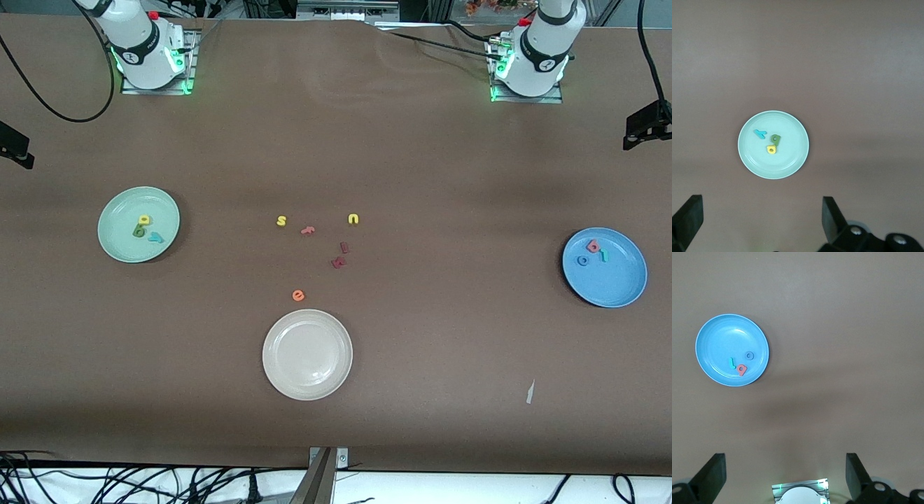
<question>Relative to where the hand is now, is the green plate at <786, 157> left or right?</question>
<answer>Hmm, right.</answer>
